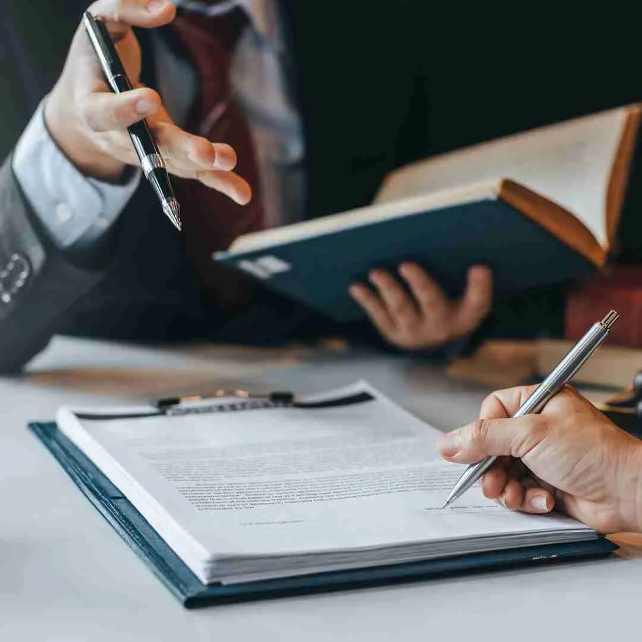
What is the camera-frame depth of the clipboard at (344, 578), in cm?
55.2
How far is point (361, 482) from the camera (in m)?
0.64
